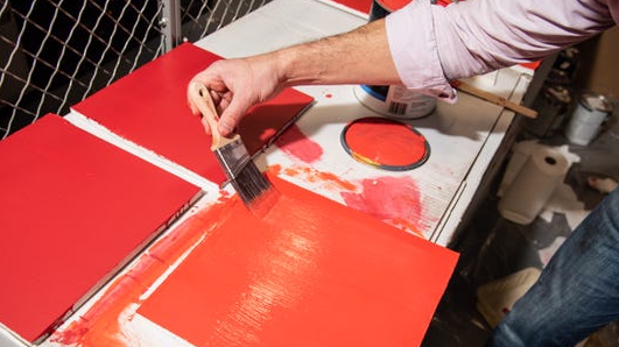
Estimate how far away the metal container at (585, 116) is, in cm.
209.4
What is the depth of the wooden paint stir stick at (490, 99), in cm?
105.3
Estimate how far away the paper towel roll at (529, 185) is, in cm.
171.8
